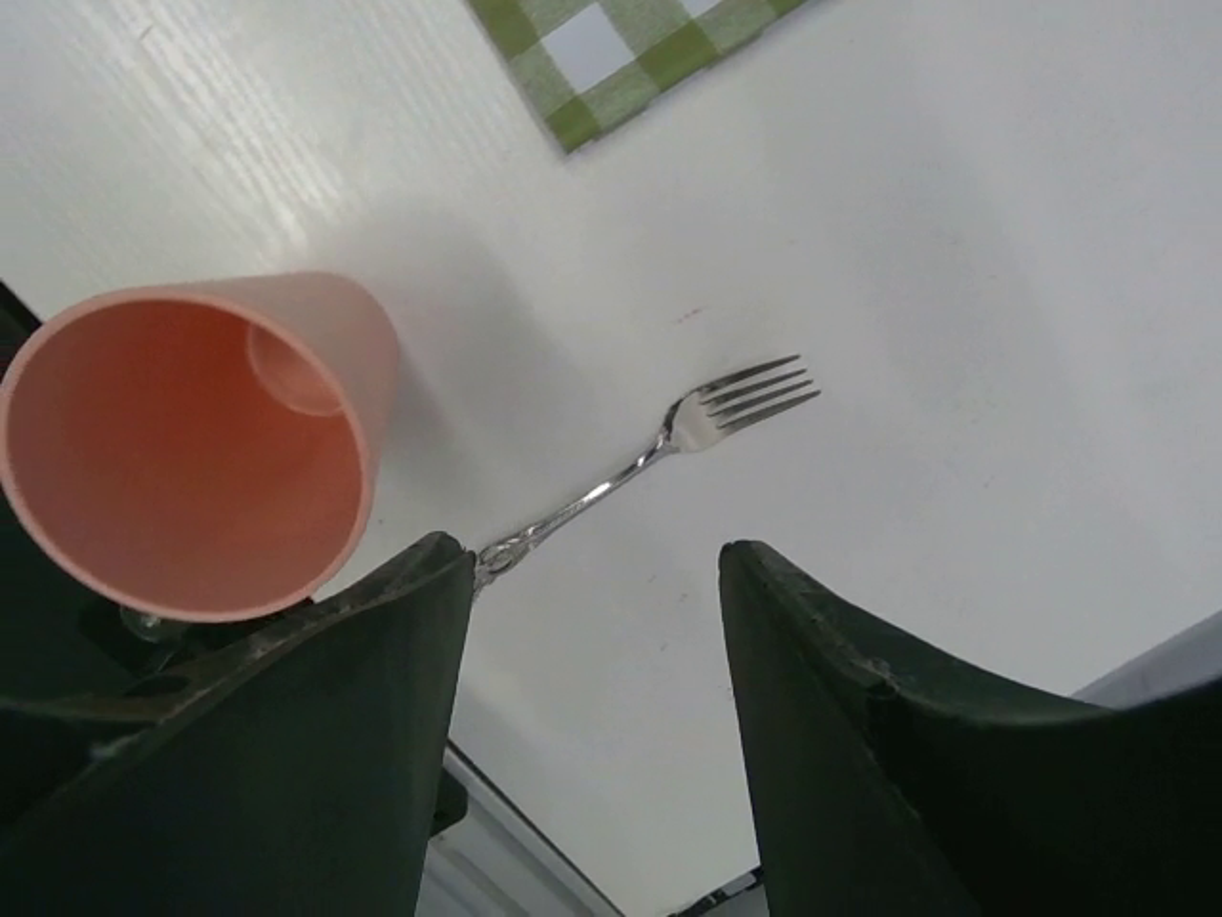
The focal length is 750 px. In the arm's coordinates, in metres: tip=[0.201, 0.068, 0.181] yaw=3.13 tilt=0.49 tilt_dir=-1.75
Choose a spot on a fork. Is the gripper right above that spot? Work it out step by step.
Fork: at (657, 449)
Going straight down, the gripper lands at: (561, 341)
Offset right in the picture ~ 0.042 m
Offset up in the picture ~ -0.049 m
Picture right, in the arm's axes = (cos(yaw), sin(yaw)) = (cos(3.13), sin(3.13)) = (-1.000, 0.012)
Picture up, in the arm's axes = (-sin(yaw), cos(yaw)) = (-0.012, -1.000)
Move = offset right * picture right + offset up * picture up = 0.042 * (-1.000, 0.012) + (-0.049) * (-0.012, -1.000) = (-0.041, 0.050) m
New position = tip + move = (0.201, 0.068) + (-0.041, 0.050) = (0.160, 0.118) m
Distance to move = sqrt((-0.041)**2 + 0.050**2) = 0.065 m
Lined up (within 0.02 m)? 0.065 >= 0.02, so no
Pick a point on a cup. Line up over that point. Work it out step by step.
Cup: at (182, 449)
Going straight down, the gripper lands at: (561, 341)
Offset right in the picture ~ -0.121 m
Offset up in the picture ~ -0.014 m
Picture right, in the arm's axes = (cos(yaw), sin(yaw)) = (cos(3.13), sin(3.13)) = (-1.000, 0.012)
Picture up, in the arm's axes = (-sin(yaw), cos(yaw)) = (-0.012, -1.000)
Move = offset right * picture right + offset up * picture up = -0.121 * (-1.000, 0.012) + (-0.014) * (-0.012, -1.000) = (0.121, 0.013) m
New position = tip + move = (0.201, 0.068) + (0.121, 0.013) = (0.322, 0.081) m
Distance to move = sqrt(0.121**2 + 0.013**2) = 0.122 m
Lined up before the move (within 0.02 m)? 0.122 >= 0.02, so no
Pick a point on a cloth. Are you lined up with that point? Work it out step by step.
Cloth: at (629, 48)
Going straight down, the gripper lands at: (561, 341)
Offset right in the picture ~ 0.025 m
Offset up in the picture ~ 0.107 m
Picture right, in the arm's axes = (cos(yaw), sin(yaw)) = (cos(3.13), sin(3.13)) = (-1.000, 0.012)
Picture up, in the arm's axes = (-sin(yaw), cos(yaw)) = (-0.012, -1.000)
Move = offset right * picture right + offset up * picture up = 0.025 * (-1.000, 0.012) + 0.107 * (-0.012, -1.000) = (-0.026, -0.107) m
New position = tip + move = (0.201, 0.068) + (-0.026, -0.107) = (0.175, -0.039) m
Distance to move = sqrt((-0.026)**2 + (-0.107)**2) = 0.110 m
Lined up (within 0.02 m)? 0.110 >= 0.02, so no
